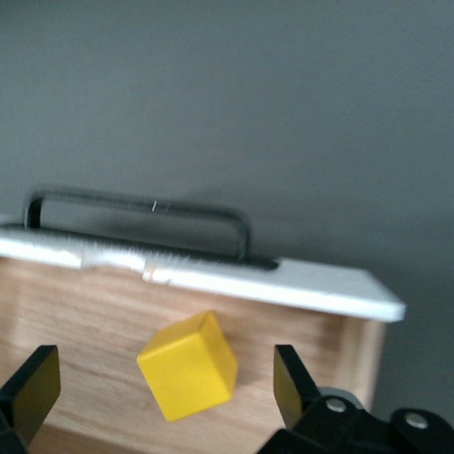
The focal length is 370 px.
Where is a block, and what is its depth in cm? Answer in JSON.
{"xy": [187, 364], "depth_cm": 23.5}
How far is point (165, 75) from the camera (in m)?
0.366
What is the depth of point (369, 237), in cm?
35.2
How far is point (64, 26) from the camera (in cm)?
37.9
